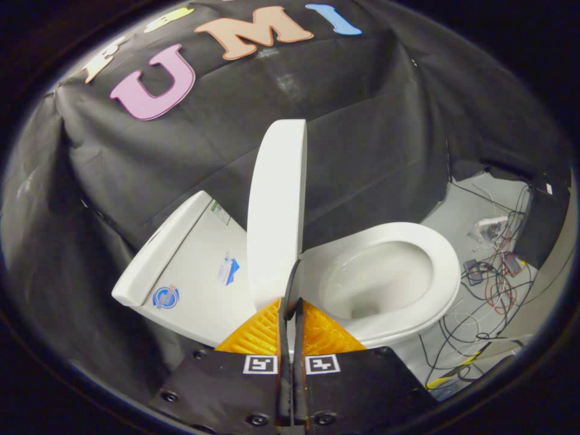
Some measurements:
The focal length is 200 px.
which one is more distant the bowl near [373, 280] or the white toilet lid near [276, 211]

the bowl

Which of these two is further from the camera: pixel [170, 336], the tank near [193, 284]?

Looks like pixel [170, 336].

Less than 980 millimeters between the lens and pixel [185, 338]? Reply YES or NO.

YES

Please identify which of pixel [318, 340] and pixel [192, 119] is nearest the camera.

Pixel [318, 340] is nearer.

